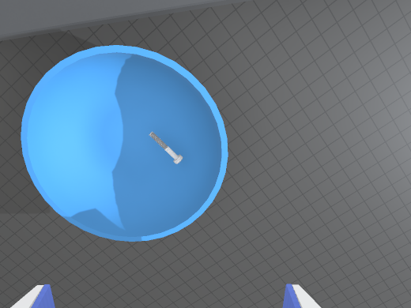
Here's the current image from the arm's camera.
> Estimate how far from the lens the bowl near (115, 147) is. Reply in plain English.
Maybe 18.1 centimeters.
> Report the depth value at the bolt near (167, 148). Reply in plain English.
About 17.6 centimeters.
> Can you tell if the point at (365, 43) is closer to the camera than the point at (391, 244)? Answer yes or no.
yes
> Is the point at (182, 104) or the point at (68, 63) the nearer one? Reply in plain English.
Closer: the point at (68, 63)
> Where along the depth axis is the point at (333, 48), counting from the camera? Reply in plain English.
Estimated at 17.1 centimeters.
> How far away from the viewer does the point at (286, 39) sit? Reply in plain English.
16.8 centimeters.
